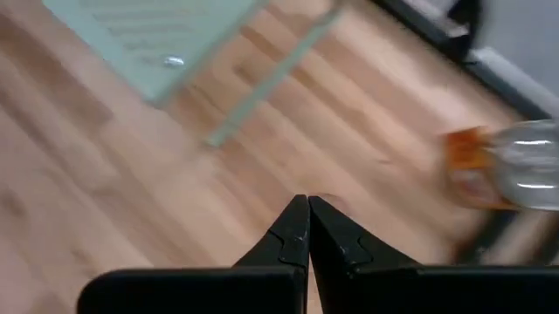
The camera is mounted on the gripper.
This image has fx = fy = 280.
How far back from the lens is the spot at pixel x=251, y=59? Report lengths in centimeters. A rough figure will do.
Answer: 34
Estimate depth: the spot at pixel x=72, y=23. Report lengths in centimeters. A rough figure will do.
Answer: 36
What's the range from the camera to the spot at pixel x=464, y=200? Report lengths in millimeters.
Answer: 312
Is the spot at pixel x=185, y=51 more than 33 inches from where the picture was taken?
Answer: No.
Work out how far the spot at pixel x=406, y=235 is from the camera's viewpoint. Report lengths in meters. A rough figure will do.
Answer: 0.31
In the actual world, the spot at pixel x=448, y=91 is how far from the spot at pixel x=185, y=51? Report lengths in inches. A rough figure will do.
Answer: 13
